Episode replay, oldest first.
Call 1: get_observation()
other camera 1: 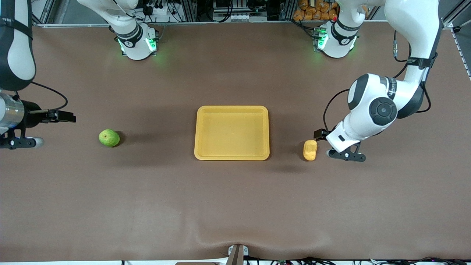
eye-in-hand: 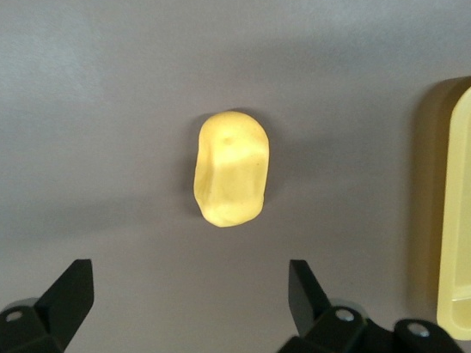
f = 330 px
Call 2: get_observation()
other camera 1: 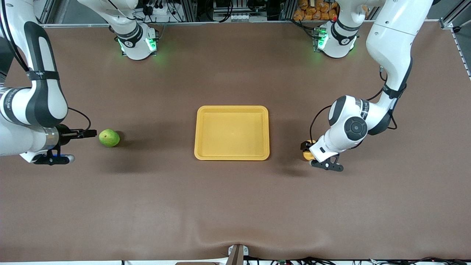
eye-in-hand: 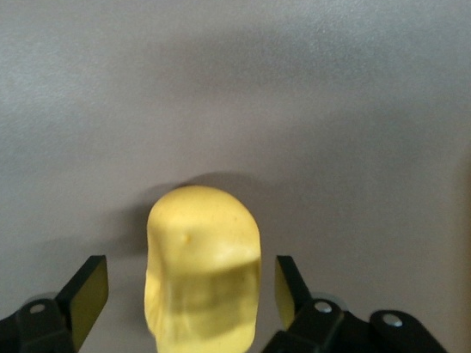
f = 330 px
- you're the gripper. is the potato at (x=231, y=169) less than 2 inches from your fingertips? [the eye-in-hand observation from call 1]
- no
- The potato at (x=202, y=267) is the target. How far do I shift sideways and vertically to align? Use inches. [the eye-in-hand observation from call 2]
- Aligning the claw with the potato at (x=202, y=267) in the end effector's frame takes 0.3 inches to the right and 0.8 inches up.
